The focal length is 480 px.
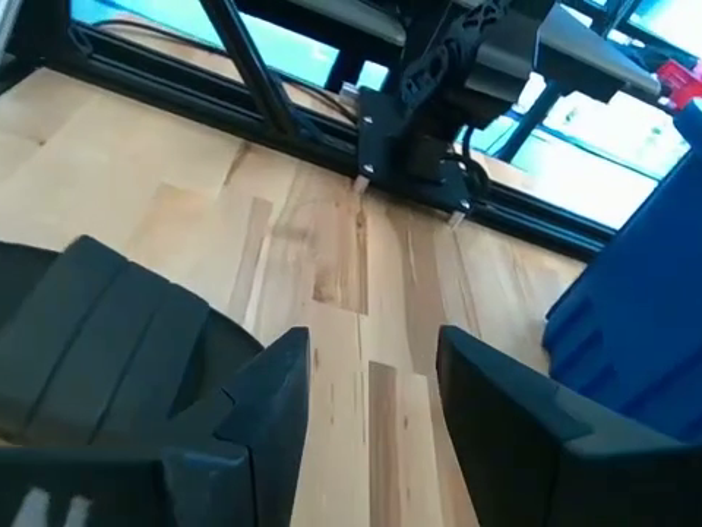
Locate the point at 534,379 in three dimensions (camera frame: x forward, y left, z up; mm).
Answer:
(78, -30, -19)

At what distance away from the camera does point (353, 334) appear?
332 millimetres

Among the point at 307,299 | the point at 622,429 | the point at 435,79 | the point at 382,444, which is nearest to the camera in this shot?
the point at 622,429

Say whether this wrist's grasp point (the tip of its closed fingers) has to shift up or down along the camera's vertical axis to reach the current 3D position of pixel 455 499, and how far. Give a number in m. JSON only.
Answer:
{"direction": "down", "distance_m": 0.116}

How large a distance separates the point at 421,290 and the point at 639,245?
158 millimetres

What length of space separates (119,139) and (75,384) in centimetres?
26.0

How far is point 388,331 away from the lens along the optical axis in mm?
347

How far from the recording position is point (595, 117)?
3.16 m

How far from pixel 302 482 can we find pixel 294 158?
31.0 cm

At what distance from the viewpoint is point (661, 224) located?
31.6cm

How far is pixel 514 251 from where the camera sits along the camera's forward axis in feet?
1.67

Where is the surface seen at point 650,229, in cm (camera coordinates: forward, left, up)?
(32.6, -20.1, 2.3)

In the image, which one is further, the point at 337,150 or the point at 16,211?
the point at 337,150

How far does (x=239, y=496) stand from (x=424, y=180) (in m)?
0.46

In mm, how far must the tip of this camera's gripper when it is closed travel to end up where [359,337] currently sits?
225

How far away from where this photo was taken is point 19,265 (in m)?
0.23

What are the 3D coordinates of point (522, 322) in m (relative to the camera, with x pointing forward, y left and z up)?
(0.424, -0.151, -0.052)

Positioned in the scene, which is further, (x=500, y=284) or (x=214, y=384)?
(x=500, y=284)

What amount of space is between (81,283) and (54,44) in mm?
311

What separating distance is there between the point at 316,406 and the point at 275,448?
21.7 cm

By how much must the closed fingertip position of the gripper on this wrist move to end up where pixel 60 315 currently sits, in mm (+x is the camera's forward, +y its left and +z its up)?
(78, 124, -2)

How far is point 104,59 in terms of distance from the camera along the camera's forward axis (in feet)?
1.38

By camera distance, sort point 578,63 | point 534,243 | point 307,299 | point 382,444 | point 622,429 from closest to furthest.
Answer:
point 622,429
point 382,444
point 307,299
point 534,243
point 578,63

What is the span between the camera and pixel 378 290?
1.234 ft

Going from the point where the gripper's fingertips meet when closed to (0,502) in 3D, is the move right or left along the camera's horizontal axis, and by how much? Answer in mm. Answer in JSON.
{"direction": "left", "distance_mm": 33}

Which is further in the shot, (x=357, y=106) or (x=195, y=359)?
(x=357, y=106)

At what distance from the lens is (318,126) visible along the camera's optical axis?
49.5 cm
